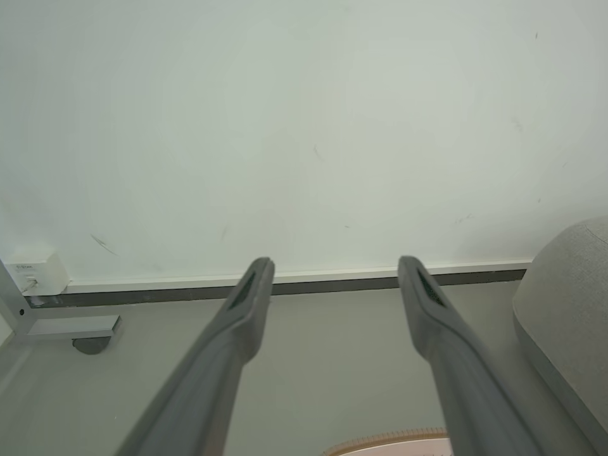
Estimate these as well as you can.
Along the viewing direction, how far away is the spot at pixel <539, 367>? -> The image puts the spot at pixel <539, 367> at a depth of 54.4 cm.
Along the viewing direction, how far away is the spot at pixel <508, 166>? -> The image puts the spot at pixel <508, 166> at a depth of 67.5 cm.
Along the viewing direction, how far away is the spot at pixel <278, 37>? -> The image puts the spot at pixel <278, 37> at a depth of 53.8 cm.
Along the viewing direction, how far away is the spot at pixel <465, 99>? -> The image puts the spot at pixel <465, 99> at a depth of 59.9 cm.
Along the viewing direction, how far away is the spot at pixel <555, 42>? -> The image puts the spot at pixel <555, 42> at a depth of 55.2 cm.
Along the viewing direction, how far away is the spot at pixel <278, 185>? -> The image puts the spot at pixel <278, 185> at a depth of 67.1 cm.
